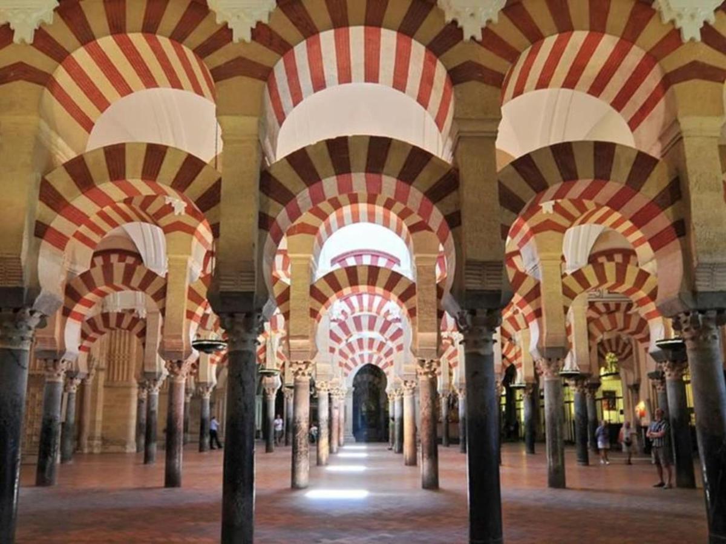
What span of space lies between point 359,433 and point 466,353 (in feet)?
79.4

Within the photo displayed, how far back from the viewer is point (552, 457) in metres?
9.23

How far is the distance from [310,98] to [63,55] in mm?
3368

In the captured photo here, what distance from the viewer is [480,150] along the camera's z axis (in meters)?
6.14

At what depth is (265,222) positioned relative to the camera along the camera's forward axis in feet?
20.7

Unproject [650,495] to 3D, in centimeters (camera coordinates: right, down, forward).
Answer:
(354, 275, 855)

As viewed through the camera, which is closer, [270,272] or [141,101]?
[270,272]

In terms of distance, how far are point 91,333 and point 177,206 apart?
5.94 meters

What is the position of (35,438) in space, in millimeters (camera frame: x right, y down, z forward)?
(-8044, 4100, 17078)

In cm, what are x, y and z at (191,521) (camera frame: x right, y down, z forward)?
(-164, 239, 665)

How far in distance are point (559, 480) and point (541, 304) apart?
250 centimetres

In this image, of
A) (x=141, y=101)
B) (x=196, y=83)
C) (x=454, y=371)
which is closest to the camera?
(x=196, y=83)

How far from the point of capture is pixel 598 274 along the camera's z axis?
1111cm

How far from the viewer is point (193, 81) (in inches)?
279

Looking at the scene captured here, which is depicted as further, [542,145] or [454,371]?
[454,371]

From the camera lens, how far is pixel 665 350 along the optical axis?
9984 millimetres

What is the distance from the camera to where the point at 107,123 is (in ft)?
31.9

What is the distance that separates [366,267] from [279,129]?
4.40 metres

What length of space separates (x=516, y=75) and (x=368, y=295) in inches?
419

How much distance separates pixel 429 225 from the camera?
689cm

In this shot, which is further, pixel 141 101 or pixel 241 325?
pixel 141 101

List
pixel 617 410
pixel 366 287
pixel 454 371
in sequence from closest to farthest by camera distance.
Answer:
pixel 366 287 → pixel 454 371 → pixel 617 410

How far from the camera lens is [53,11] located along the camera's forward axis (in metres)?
6.29
